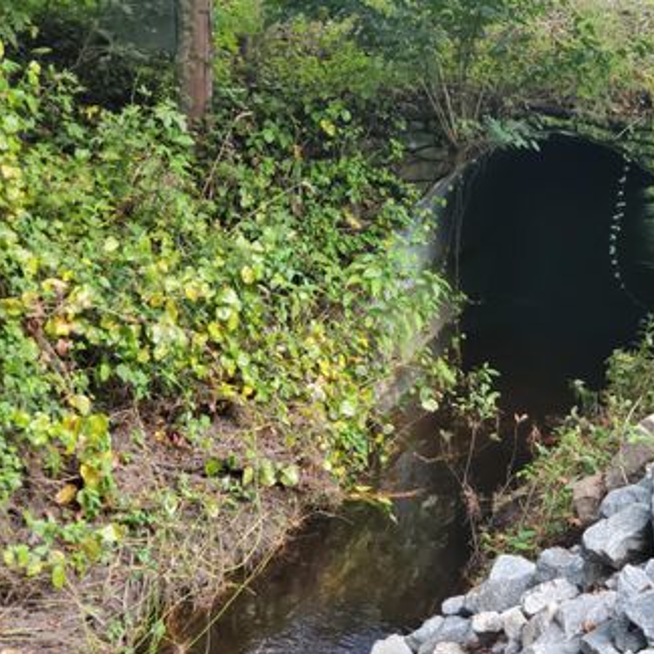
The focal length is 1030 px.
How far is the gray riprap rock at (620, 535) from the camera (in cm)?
477.0
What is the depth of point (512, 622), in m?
4.699
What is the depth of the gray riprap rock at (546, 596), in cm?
474.6
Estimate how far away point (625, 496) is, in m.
5.070
